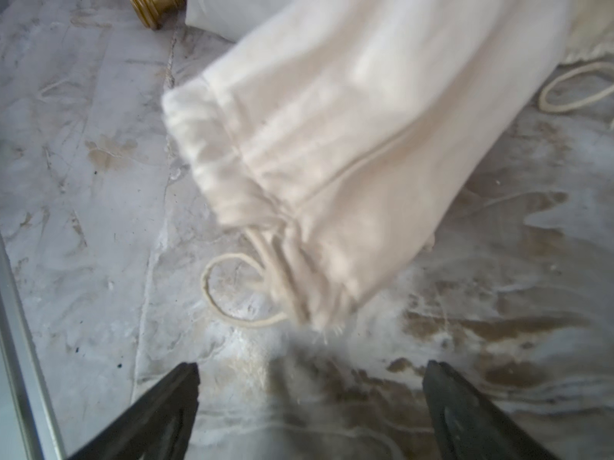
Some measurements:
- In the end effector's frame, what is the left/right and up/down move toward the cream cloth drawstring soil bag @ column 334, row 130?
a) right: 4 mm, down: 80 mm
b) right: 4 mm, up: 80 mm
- b
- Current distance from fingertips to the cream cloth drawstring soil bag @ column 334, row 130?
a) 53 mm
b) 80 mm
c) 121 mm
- b
